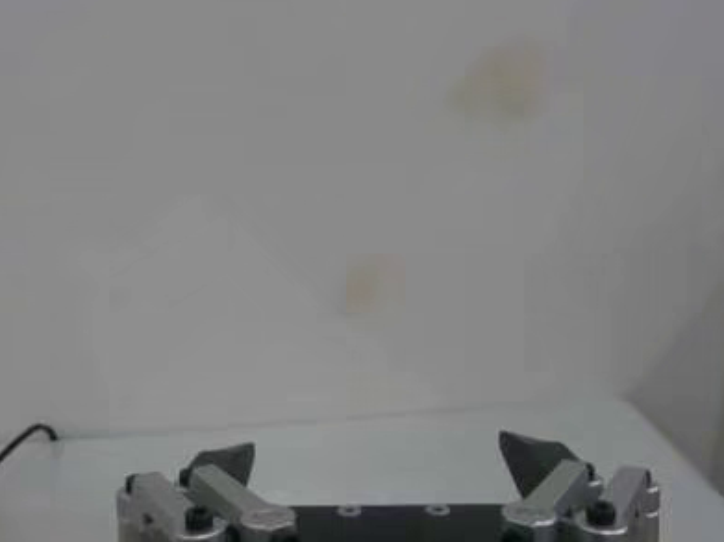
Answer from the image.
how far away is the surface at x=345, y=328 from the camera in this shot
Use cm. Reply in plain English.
Looking through the camera, the surface at x=345, y=328 is about 62.4cm away.
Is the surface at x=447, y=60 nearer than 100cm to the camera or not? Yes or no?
Yes.
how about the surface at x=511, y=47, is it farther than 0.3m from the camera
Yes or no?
Yes.
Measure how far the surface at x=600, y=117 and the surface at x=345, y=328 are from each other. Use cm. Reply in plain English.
The actual distance between the surface at x=600, y=117 and the surface at x=345, y=328 is close to 31.8cm.
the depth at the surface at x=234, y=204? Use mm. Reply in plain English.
The surface at x=234, y=204 is at a depth of 599mm.
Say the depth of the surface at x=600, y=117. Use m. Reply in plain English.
Seen from the camera, the surface at x=600, y=117 lies at a depth of 0.586m.
